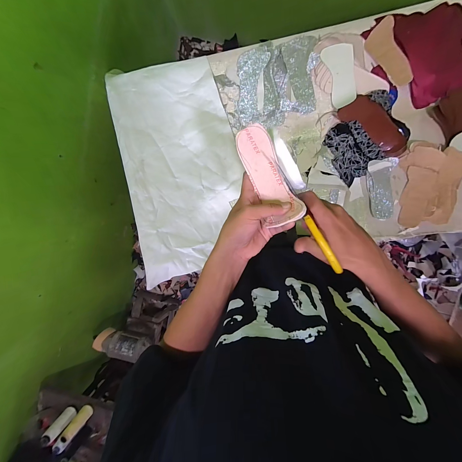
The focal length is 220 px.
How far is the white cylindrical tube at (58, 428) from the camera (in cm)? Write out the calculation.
Opposite edges: (74, 407), (41, 445)
Real size ≈ 18.4 cm
Size in the image = √((74 - 41)² + (445 - 407)²) = 50 px
Depth = focal length × real size / size in the image = 220 × 18.4 / 50 = 81.0 cm
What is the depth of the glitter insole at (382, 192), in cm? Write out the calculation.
Opposite edges: (384, 159), (378, 219)
Real size ≈ 17.6 cm
Size in the image = √((384 - 378)² + (219 - 159)²) = 60 px
Depth = focal length × real size / size in the image = 220 × 17.6 / 60 = 64.5 cm
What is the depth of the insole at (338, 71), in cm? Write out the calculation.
Opposite edges: (334, 44), (349, 103)
Real size ≈ 16.4 cm
Size in the image = √((349 - 334)² + (103 - 44)²) = 61 px
Depth = focal length × real size / size in the image = 220 × 16.4 / 61 = 59.1 cm
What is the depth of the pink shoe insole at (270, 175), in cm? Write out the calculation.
Opposite edges: (252, 124), (287, 224)
Real size ≈ 15.2 cm
Size in the image = √((287 - 252)² + (224 - 124)²) = 106 px
Depth = focal length × real size / size in the image = 220 × 15.2 / 106 = 31.5 cm
